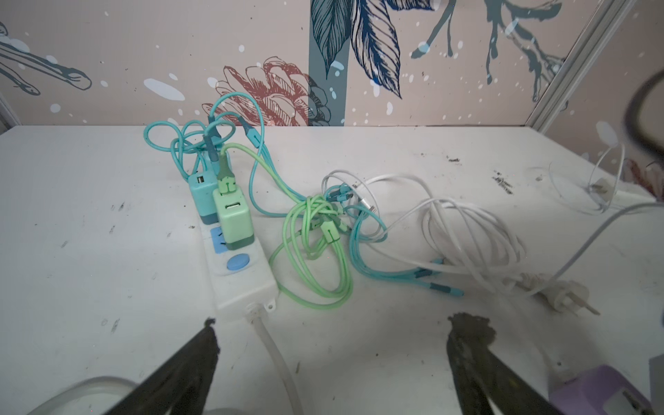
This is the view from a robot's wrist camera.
Query: please estimate depth for the white power strip near (x=244, y=287)
A) 40 cm B) 20 cm
Result: B
Query: I want to know how far the loose three-prong plug near (x=564, y=291) is from the camera.
A) 25 cm B) 17 cm
Result: A
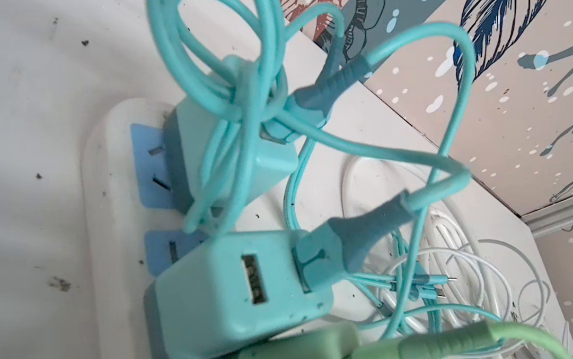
Query: please estimate depth for the spot at pixel (x=166, y=319)
A) 16 cm B) 10 cm
Result: B
Query: I want to know how far the spot at pixel (x=68, y=51) is from the camera.
A) 17 cm B) 2 cm C) 4 cm D) 8 cm
Result: A
